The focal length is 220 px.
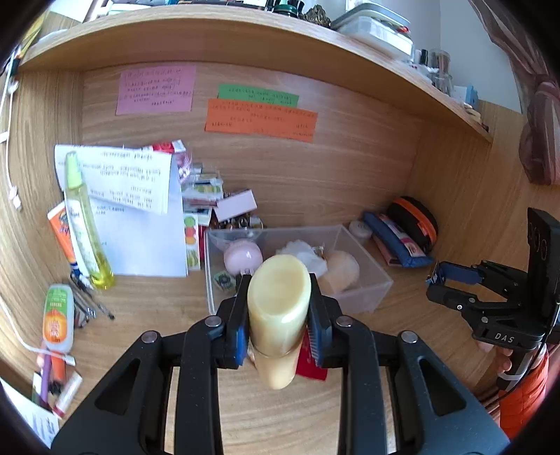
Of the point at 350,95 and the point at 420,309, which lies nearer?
the point at 420,309

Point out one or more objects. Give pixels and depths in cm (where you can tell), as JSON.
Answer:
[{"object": "pale yellow plastic sunscreen bottle", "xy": [278, 308], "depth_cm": 8.5}, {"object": "tall yellow-green spray bottle", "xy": [86, 224]}]

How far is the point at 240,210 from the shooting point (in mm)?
362

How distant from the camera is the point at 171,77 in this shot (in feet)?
0.87

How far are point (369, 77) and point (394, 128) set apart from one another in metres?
0.27

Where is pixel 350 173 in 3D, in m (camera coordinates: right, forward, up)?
(0.164, 0.472, 0.122)

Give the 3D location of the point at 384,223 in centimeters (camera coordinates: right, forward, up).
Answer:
(25.3, 48.1, 0.6)

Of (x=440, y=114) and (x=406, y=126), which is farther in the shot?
(x=406, y=126)

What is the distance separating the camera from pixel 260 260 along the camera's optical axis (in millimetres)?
333

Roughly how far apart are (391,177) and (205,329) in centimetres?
56.8

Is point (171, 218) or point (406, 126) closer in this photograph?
point (171, 218)

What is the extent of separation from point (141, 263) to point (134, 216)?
0.09 metres

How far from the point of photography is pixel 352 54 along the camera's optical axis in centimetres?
14.7

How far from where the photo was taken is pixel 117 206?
24.2cm

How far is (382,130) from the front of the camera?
1.402ft

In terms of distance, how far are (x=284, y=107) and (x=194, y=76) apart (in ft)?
0.57

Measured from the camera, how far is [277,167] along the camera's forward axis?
1.370 ft

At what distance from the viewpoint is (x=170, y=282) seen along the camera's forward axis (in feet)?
1.01
